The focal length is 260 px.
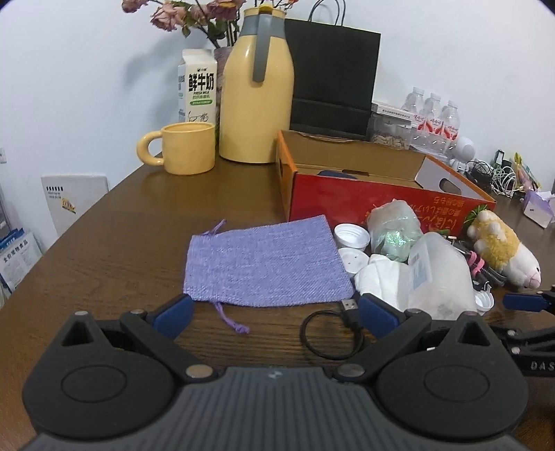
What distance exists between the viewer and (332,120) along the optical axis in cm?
55.6

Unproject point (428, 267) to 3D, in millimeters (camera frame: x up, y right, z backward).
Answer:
(-29, 122, -180)

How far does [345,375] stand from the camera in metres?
0.057

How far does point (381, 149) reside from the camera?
46.7 cm

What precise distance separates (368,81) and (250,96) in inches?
11.43

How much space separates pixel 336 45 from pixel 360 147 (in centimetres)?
26.0

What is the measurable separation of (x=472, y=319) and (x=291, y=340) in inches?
5.08

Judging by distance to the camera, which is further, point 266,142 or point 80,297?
point 266,142

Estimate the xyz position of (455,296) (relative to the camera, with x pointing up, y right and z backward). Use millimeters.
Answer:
(-50, 139, -161)

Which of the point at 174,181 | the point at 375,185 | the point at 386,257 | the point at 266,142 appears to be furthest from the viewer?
the point at 266,142

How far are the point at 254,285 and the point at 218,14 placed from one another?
0.517m

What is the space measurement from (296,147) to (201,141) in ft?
0.567

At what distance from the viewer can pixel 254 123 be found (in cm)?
43.3

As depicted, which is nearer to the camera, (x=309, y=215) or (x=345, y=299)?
(x=345, y=299)

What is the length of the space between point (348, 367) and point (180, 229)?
0.845 ft

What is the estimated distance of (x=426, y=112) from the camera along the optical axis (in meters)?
0.590

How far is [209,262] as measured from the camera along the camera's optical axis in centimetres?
22.3

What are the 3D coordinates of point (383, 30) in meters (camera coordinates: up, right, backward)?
(0.547, 0.292, -0.501)

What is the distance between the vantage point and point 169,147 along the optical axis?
0.386 meters

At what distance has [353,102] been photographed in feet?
1.727

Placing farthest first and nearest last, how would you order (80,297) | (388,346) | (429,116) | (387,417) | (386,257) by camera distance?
(429,116), (386,257), (80,297), (388,346), (387,417)

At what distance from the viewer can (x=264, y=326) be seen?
0.185 m

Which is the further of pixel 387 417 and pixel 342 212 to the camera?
pixel 342 212
